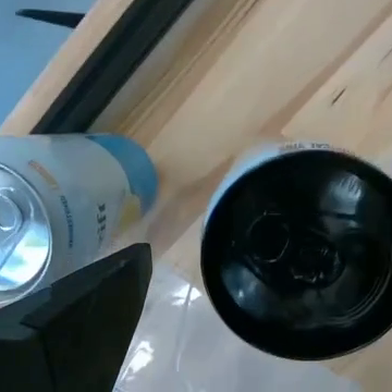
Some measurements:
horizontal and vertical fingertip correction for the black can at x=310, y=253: 1 cm right, 1 cm up
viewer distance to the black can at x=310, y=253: 9 cm
